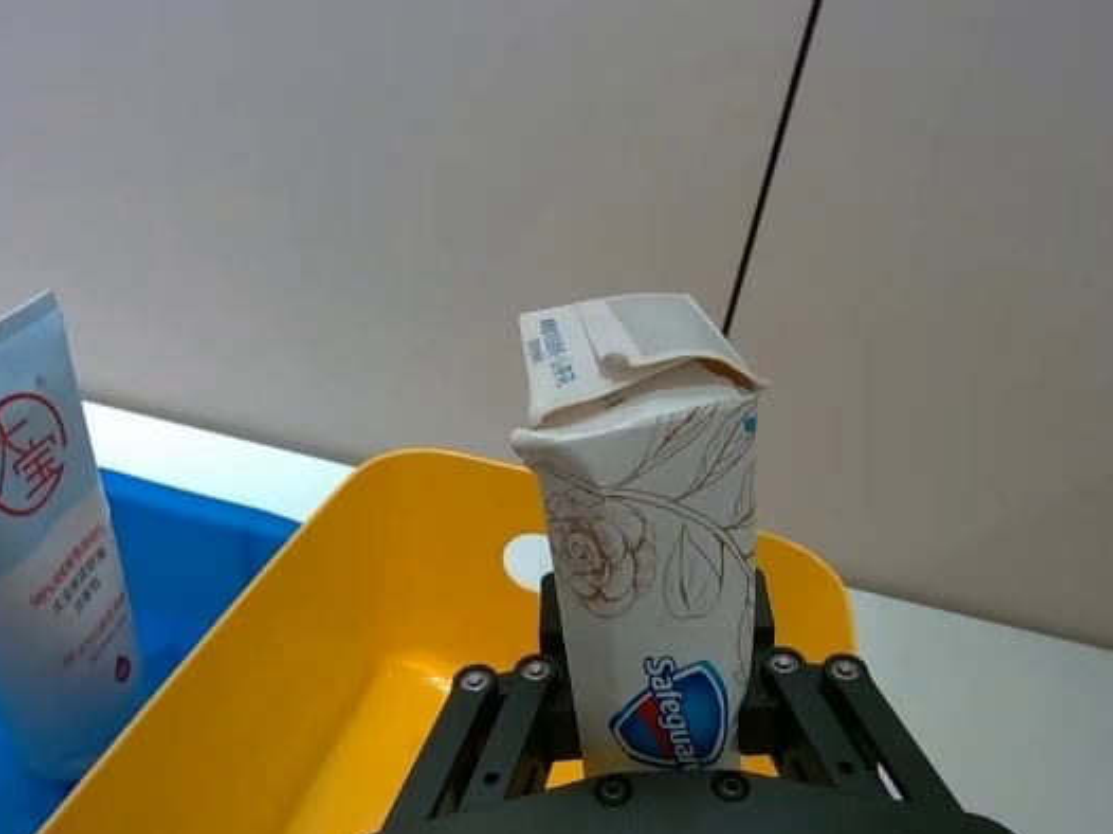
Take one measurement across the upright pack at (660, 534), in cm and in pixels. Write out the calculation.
Real size ~ 3.3 cm
Edges: (548, 532), (753, 537)
Size in pixels = sqrt((753 - 548)**2 + (537 - 532)**2) = 205 px
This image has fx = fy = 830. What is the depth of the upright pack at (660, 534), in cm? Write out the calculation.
Distance from the camera = focal length * real size / size in pixels = 830 * 3.3 / 205 = 13.4 cm
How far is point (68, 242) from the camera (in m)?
0.492
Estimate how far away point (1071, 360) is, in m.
0.464
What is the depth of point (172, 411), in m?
0.555
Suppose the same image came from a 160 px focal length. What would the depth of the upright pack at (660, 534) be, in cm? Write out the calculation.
Distance from the camera = focal length * real size / size in pixels = 160 * 3.3 / 205 = 2.6 cm
